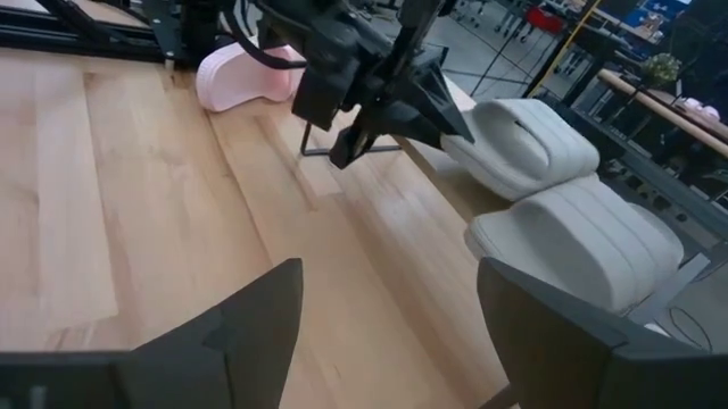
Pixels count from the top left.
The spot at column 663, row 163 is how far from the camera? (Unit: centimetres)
approx. 236.1 cm
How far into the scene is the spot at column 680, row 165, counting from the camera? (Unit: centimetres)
approx. 231.3 cm
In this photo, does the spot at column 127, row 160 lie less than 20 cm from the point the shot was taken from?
no
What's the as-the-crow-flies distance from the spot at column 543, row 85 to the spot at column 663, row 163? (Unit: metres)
approx. 1.067 m
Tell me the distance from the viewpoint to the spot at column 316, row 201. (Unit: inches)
approx. 18.6 in
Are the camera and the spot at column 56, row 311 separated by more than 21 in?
no
